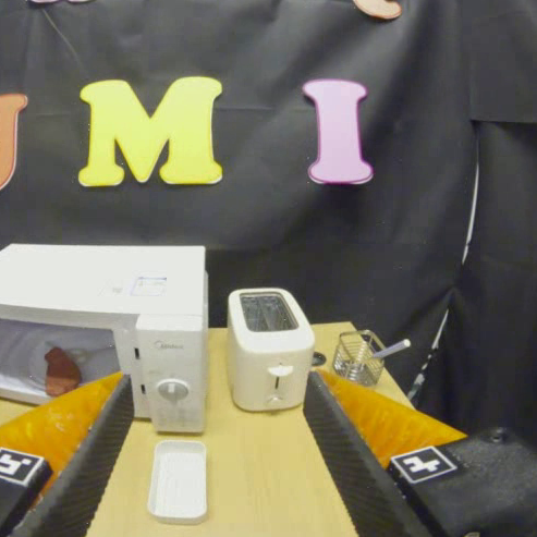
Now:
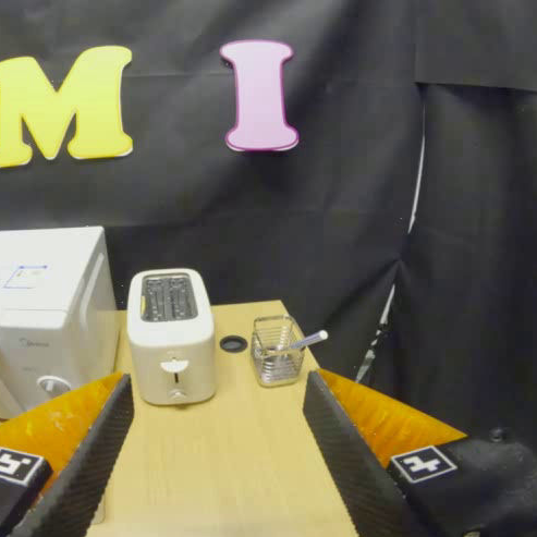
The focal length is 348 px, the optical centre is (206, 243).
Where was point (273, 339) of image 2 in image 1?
[354, 352]
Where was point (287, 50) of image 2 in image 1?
[361, 90]
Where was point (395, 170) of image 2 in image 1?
[453, 202]
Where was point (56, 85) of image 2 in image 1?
[149, 111]
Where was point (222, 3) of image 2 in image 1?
[302, 42]
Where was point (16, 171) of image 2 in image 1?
[107, 191]
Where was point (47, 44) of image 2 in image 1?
[139, 69]
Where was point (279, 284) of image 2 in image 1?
[347, 308]
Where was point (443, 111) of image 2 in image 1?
[495, 147]
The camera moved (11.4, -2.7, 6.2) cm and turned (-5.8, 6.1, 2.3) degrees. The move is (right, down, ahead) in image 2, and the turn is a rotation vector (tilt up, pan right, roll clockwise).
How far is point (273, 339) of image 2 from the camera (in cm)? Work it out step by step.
Same point in image 1: (354, 352)
Lens distortion: too large to triangulate
Depth by eye ~ 63.0 cm
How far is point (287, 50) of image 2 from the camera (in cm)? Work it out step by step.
Same point in image 1: (361, 90)
Lens distortion: too large to triangulate
Depth by eye ~ 69.4 cm
